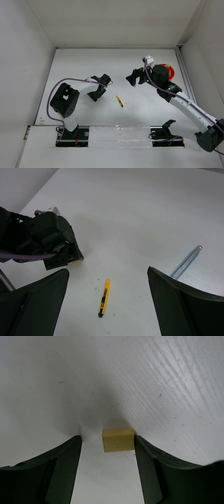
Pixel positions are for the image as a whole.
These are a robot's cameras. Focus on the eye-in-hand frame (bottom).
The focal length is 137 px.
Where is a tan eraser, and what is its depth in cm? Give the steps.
Location: (118, 439)
Endpoints: (117, 428), (119, 451)
Size in the image = √((119 - 117)² + (451 - 428)²) = 23 px
Physical size ≈ 2.5 cm
Depth = focal length · physical size / size in the image = 137 · 2.5 / 23 = 14.9 cm
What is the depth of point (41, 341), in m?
0.109
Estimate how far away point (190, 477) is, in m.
0.045
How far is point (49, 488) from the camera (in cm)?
7.1
